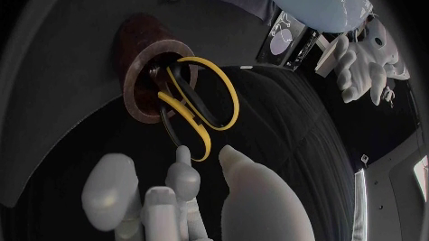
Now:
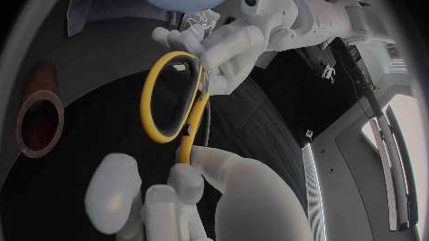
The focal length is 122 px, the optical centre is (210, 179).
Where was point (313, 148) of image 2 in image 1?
[367, 177]
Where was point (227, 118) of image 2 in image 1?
[289, 126]
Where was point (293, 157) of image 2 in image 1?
[346, 180]
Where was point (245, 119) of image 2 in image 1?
[305, 130]
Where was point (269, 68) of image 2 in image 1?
[329, 77]
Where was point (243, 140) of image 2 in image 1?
[303, 153]
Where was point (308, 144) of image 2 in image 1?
[362, 170]
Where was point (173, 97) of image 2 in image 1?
[240, 94]
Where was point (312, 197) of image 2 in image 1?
[357, 230]
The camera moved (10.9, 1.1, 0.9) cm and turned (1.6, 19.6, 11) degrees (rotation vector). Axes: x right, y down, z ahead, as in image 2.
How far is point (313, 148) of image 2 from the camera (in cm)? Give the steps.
In image 1: (367, 177)
Lens distortion: too large to triangulate
Depth by eye ≈ 166.7 cm
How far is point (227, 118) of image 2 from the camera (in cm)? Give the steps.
In image 1: (289, 126)
Lens distortion: too large to triangulate
Depth by eye ≈ 95.8 cm
